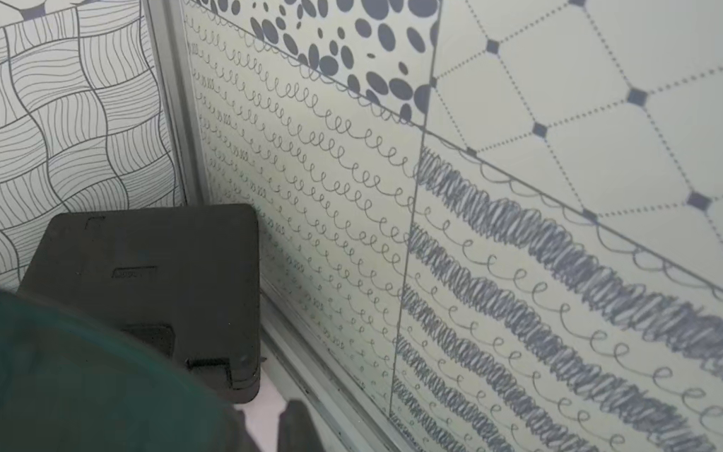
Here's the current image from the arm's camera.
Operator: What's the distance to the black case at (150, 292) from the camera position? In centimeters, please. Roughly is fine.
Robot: roughly 42 cm
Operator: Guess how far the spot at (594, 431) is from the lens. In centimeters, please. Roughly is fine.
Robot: roughly 30 cm
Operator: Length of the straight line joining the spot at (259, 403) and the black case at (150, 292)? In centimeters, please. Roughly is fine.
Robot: roughly 13 cm
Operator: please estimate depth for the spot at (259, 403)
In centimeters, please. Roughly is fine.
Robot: roughly 43 cm
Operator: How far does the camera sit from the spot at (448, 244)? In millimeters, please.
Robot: roughly 313 mm
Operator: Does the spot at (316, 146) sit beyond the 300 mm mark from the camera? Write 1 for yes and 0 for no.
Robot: 1
